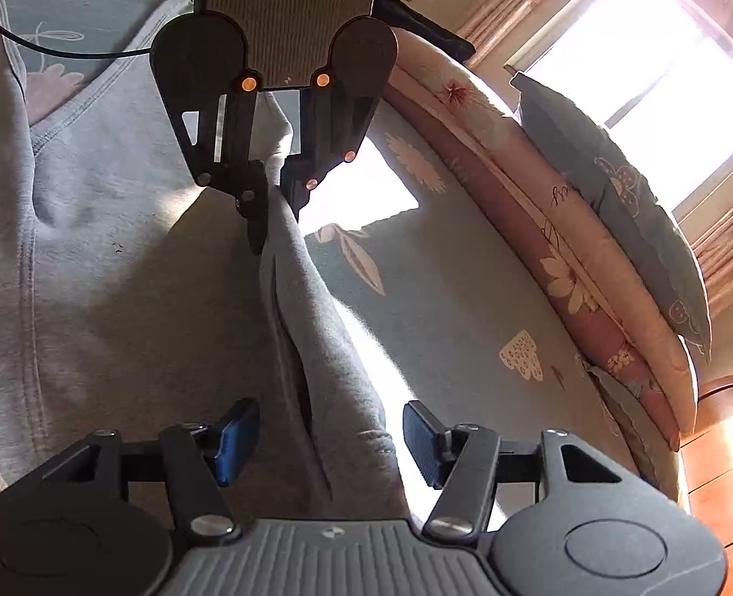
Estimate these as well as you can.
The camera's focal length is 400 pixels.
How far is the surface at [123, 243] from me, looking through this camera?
About 20.6 cm.
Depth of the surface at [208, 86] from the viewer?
It's roughly 15.1 cm from the lens.
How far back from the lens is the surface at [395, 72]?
91.2 cm.
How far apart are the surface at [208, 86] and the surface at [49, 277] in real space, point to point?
Just about 12.0 cm.
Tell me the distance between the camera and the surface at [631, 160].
I'd estimate 69.9 cm.
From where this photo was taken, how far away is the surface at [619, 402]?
Approximately 68.4 cm.
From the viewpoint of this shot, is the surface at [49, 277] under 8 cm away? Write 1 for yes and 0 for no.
0
